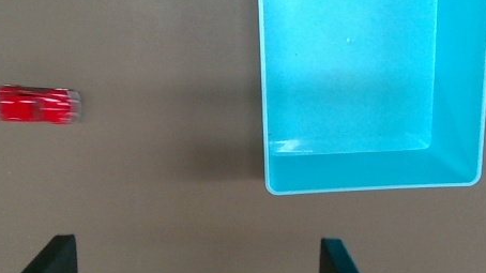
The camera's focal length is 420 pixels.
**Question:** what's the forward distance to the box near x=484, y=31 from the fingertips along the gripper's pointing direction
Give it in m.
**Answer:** The along-axis distance from the fingertips to the box works out to 0.28 m.

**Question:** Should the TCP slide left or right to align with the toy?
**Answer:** Relative to my fingers, the toy is on my left.

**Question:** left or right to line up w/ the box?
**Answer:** Relative to my fingers, the box is on my right.

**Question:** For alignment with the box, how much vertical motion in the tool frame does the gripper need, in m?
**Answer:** For the arm to point straight at the box, its up/down shift in the gripper's own frame is 0.10 m up.

